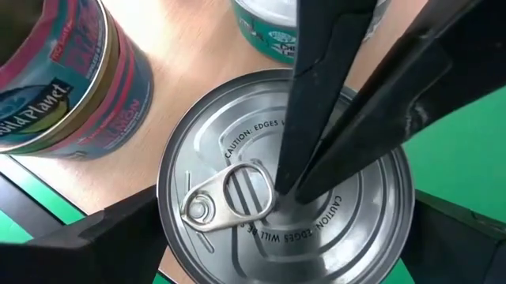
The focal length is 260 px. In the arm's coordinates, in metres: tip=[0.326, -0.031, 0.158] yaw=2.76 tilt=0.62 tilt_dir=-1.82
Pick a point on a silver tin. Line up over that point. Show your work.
Silver tin: pixel (285, 213)
Going straight down, the gripper lands at: (278, 188)
Error right in the image ≈ 0.002 m
Error up in the image ≈ -0.011 m
Image right, in the arm's axes = (cos(yaw), sin(yaw)) = (cos(2.76), sin(2.76)) = (-0.928, 0.372)
Image up, in the arm's axes = (-sin(yaw), cos(yaw)) = (-0.372, -0.928)
Move = error right · image right + error up · image up = 0.002 · (-0.928, 0.372) + (-0.011) · (-0.372, -0.928) = (0.002, 0.011) m
Goal = tip + move = (0.326, -0.031) + (0.002, 0.011) = (0.328, -0.020) m
Distance to move = √(0.002² + 0.011²) = 0.011 m
Lined up before the move (within 0.02 m)? 0.011 < 0.02, so yes
